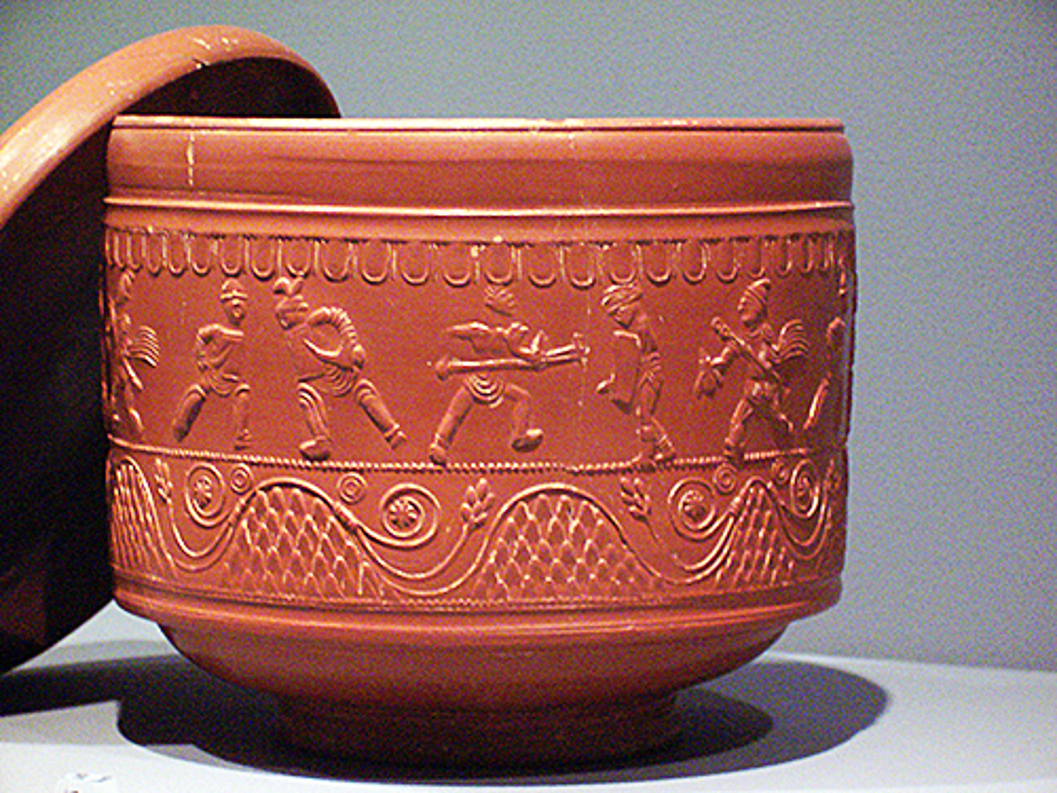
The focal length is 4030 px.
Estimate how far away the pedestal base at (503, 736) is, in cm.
111.9
